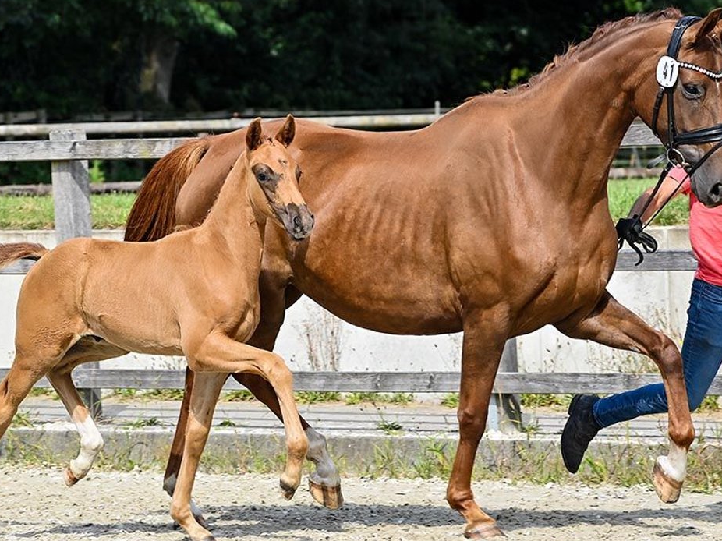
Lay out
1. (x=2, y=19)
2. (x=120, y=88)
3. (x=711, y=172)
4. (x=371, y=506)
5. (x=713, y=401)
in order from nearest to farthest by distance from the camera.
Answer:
(x=711, y=172), (x=371, y=506), (x=713, y=401), (x=2, y=19), (x=120, y=88)

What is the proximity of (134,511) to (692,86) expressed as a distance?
4165 millimetres

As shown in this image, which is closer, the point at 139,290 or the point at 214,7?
the point at 139,290

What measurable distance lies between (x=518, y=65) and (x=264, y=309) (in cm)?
4286

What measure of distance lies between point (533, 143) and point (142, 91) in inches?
1387

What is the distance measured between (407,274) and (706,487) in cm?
279

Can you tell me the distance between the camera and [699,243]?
11.6 metres

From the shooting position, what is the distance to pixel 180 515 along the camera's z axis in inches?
463

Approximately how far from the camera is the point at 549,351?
18.3 m

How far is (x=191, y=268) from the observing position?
11.5 meters

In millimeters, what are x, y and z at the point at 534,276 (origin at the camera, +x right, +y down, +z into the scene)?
(747, 25, 11317)

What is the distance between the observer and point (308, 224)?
1052 cm

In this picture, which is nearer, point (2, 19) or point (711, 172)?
point (711, 172)

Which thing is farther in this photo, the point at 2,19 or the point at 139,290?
the point at 2,19

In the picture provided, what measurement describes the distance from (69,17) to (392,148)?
30206mm

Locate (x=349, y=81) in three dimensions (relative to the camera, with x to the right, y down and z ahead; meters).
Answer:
(-0.22, -3.68, 51.13)

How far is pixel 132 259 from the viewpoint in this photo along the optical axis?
39.0ft

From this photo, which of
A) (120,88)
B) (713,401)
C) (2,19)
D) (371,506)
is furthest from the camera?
(120,88)

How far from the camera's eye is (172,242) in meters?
11.9

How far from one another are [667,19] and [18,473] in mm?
5675

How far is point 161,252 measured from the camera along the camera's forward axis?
38.8 feet

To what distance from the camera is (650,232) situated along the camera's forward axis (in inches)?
724

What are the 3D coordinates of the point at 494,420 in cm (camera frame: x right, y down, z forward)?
(77, 87, 1520)
